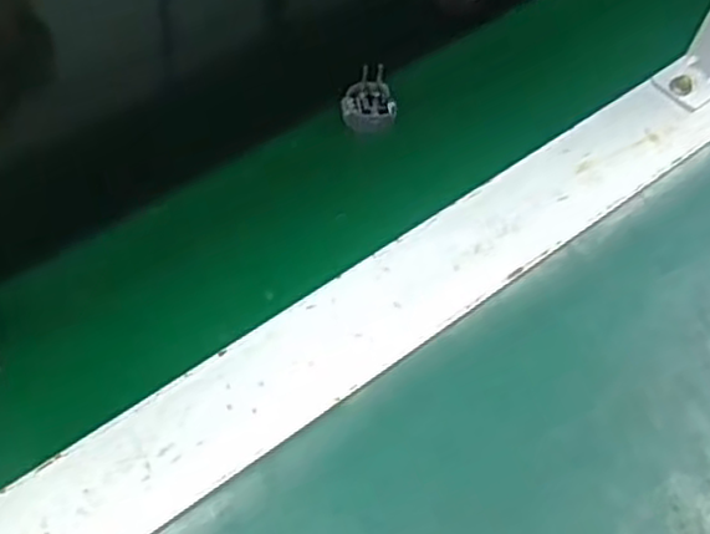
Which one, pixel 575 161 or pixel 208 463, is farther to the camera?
pixel 575 161

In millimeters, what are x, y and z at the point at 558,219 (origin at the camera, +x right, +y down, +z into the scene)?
(100, -23, 431)

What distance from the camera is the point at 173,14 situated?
3.239ft

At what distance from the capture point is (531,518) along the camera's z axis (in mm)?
345

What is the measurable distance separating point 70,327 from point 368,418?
151 millimetres

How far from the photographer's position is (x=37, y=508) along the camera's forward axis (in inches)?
12.89

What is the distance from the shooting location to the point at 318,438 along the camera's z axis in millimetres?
356

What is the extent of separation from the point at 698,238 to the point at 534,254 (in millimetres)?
85

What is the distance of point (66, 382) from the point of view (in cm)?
40.1

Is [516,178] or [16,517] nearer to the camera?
[16,517]

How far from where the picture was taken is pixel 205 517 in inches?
13.09

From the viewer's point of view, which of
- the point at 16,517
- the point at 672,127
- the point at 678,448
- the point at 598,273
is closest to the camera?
the point at 16,517

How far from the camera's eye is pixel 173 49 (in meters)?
1.012

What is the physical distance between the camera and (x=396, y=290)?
401mm

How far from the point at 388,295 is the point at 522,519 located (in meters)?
0.114

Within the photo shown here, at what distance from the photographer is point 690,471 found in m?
0.361

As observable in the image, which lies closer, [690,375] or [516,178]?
[690,375]

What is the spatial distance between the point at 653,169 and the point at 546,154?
0.054m

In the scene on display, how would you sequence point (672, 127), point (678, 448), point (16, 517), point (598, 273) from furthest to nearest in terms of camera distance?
point (672, 127), point (598, 273), point (678, 448), point (16, 517)

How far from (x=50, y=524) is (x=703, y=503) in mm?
260

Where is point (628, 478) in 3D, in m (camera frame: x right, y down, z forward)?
(0.110, 0.086, 0.355)

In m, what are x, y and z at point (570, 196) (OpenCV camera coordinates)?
(0.108, -0.036, 0.441)

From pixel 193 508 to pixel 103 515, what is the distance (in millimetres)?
35
